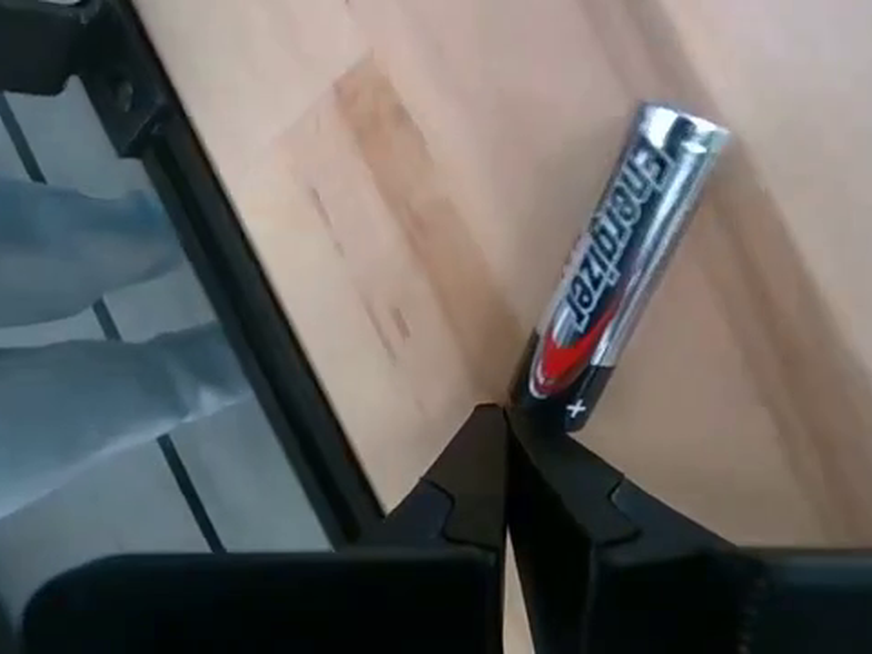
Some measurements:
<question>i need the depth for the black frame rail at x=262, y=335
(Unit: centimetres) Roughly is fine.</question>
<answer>13 centimetres</answer>
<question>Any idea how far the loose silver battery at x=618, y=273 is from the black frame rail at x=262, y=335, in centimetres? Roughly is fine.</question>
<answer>8 centimetres</answer>
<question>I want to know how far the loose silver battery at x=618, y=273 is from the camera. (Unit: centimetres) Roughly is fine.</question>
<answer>9 centimetres</answer>
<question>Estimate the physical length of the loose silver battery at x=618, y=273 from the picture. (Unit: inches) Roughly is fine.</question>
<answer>2 inches</answer>
